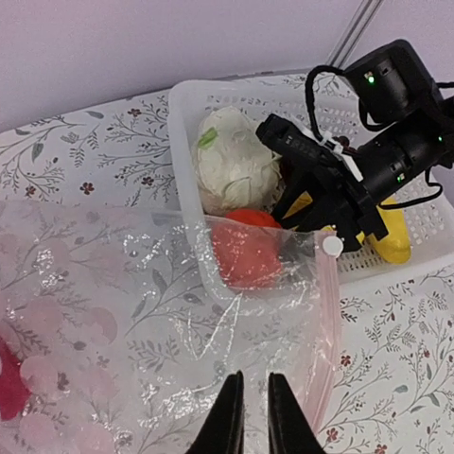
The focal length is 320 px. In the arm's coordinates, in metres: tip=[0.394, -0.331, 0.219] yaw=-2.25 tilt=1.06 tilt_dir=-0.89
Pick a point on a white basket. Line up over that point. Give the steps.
White basket: pixel (433, 222)
Spot straight below the gripper: (175, 398)
Gap right in the picture ≈ 0.304 m
Gap up in the picture ≈ 0.208 m
Picture right, in the arm's axes = (cos(yaw), sin(yaw)) = (cos(-2.25), sin(-2.25)) = (-0.628, -0.778)
Picture up, in the arm's axes = (-sin(yaw), cos(yaw)) = (0.778, -0.628)
Move = gap right · picture right + gap up · picture up = 0.304 · (-0.628, -0.778) + 0.208 · (0.778, -0.628) = (-0.029, -0.367) m
Target = tip + move = (0.394, -0.331) + (-0.029, -0.367) = (0.365, -0.698) m
Length of the move = √((-0.029)² + (-0.367)²) = 0.368 m
Lined up already (within 0.02 m)? 0.368 ≥ 0.02, so no
